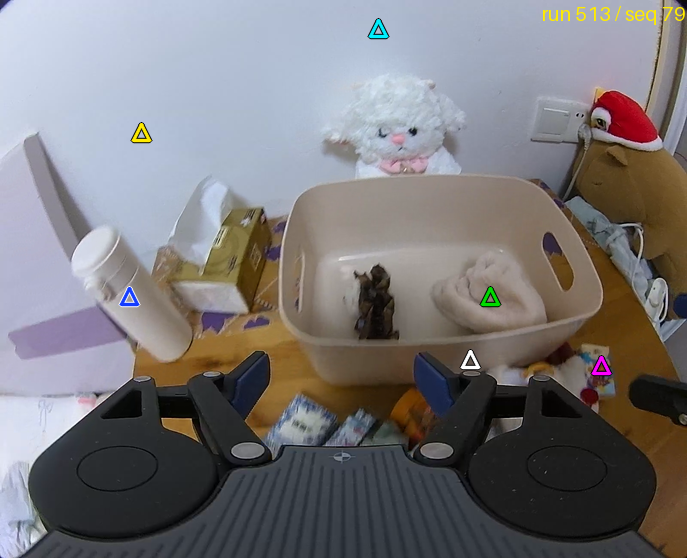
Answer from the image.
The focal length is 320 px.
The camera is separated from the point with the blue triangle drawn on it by 258mm.
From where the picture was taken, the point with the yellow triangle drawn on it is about 322mm away.
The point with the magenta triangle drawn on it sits 273mm from the camera.
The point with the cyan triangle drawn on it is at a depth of 300mm.
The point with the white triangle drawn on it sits 245mm from the camera.
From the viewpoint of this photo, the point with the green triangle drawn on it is 296mm away.
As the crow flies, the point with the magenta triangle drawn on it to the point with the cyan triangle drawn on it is 485mm.
